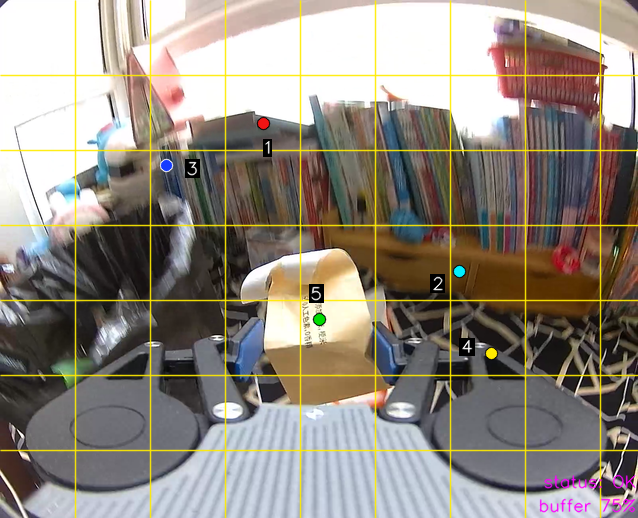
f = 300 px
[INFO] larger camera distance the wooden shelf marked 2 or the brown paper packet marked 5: The wooden shelf
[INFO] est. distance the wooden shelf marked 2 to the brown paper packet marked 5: 37.2 centimetres
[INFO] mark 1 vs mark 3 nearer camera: Mark 1
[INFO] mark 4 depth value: 7.6 centimetres
